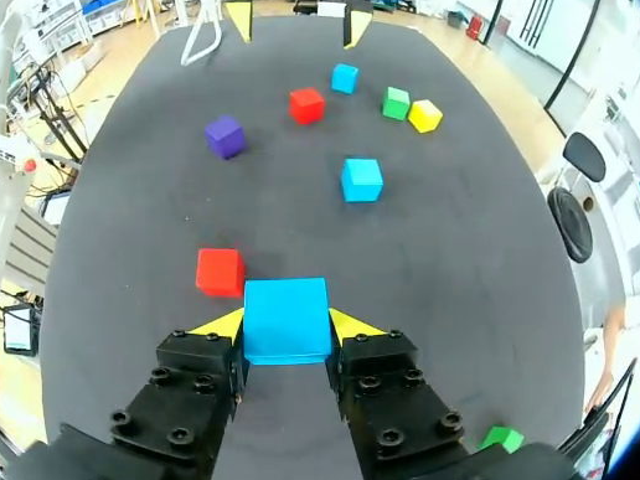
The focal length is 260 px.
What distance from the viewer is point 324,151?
275 millimetres

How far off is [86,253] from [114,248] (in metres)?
0.041

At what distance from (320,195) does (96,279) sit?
24.1cm

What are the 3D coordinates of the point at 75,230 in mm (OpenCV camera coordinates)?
(-271, -3, 197)

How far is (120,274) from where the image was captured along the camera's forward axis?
0.191 metres

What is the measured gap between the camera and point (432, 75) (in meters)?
0.391

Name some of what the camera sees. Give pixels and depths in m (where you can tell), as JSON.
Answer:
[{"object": "green cube", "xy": [499, 439]}, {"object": "blue cube", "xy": [284, 320], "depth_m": 0.088}]

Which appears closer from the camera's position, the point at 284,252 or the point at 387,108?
the point at 284,252

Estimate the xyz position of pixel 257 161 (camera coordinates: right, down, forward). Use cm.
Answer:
(-6.5, -8.1, 25.9)

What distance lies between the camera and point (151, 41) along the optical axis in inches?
69.71

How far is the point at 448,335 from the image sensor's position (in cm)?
20.6

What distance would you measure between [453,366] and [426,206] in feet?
0.533

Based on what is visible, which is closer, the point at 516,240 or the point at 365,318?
the point at 365,318

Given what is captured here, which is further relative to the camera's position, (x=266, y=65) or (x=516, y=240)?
(x=266, y=65)

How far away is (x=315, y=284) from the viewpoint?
97 mm

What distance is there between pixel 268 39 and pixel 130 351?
538 mm

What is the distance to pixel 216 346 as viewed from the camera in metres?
0.068

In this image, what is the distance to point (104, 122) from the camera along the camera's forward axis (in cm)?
26.6
